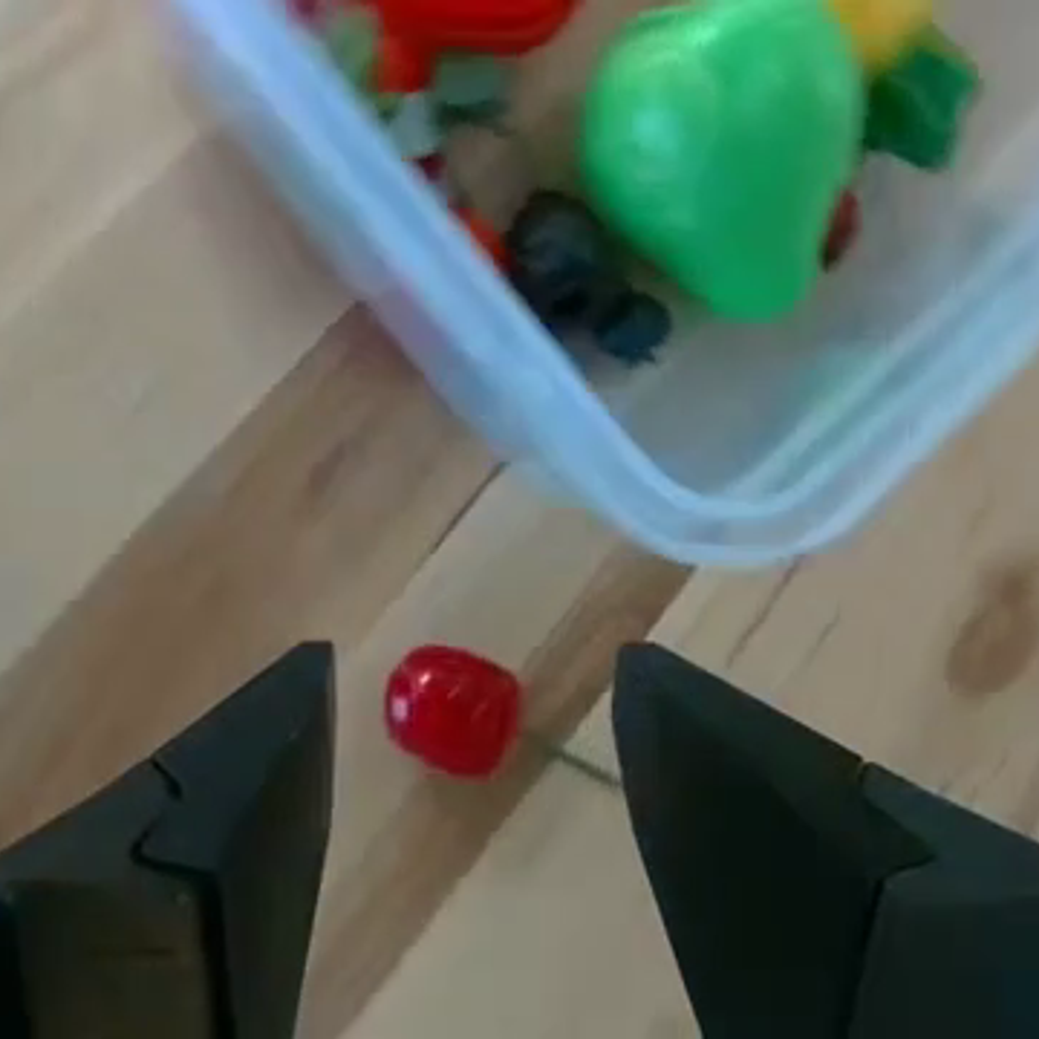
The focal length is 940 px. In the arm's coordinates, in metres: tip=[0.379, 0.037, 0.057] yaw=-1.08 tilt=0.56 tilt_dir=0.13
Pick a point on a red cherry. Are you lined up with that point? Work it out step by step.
Red cherry: pixel (454, 694)
Spot straight below the gripper: (399, 690)
Error right in the picture ≈ 0.009 m
Error up in the picture ≈ 0.000 m
Picture right, in the arm's axes = (cos(yaw), sin(yaw)) = (cos(-1.08), sin(-1.08)) = (0.471, -0.882)
Picture up, in the arm's axes = (-sin(yaw), cos(yaw)) = (0.882, 0.471)
Move = error right × picture right + error up × picture up = 0.009 × (0.471, -0.882) + 0.000 × (0.882, 0.471) = (0.004, -0.008) m
New position = tip + move = (0.379, 0.037) + (0.004, -0.008) = (0.383, 0.029) m
Length of the move = √(0.004² + (-0.008)²) = 0.009 m
Lined up (within 0.02 m)? 0.009 < 0.02, so yes
